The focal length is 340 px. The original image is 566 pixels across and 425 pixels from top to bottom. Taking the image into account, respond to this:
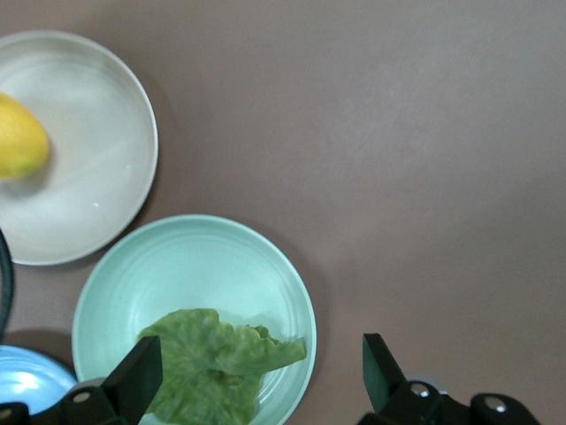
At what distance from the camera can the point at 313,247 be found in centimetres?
30.2

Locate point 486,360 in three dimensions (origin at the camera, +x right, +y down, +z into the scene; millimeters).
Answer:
(174, 127, 292)

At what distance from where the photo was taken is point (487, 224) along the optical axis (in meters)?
0.299

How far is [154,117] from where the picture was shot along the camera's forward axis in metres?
0.305

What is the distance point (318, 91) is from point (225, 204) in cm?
13.1

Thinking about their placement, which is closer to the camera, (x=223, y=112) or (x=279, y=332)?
(x=279, y=332)

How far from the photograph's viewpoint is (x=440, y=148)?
304 mm

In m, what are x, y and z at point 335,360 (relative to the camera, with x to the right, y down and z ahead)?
(0.044, 0.128, 0.297)

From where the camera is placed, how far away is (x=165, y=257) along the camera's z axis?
28.3 cm

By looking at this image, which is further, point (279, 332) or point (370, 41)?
point (370, 41)

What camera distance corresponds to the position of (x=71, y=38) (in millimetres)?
280

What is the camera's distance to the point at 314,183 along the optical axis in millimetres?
304

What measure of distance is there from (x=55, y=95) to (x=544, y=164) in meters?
0.434

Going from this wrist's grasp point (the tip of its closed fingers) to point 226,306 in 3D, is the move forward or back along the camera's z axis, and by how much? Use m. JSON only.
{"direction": "forward", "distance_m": 0.120}

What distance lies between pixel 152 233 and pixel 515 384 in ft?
1.081

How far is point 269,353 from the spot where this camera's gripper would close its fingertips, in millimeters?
114

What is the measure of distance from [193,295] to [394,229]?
0.598 ft

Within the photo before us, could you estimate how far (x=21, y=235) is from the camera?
282mm

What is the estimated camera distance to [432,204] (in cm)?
30.2

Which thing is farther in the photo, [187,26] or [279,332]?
[187,26]

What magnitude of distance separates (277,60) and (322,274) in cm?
19.7

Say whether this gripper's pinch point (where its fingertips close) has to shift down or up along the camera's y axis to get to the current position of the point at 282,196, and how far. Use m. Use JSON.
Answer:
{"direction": "up", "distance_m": 0.075}

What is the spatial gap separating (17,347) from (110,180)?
0.492 ft

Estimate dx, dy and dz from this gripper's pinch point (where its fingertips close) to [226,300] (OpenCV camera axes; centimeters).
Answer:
(-3.8, 1.2, 12.0)

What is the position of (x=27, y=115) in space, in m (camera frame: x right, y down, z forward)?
(-0.201, -0.077, 0.264)
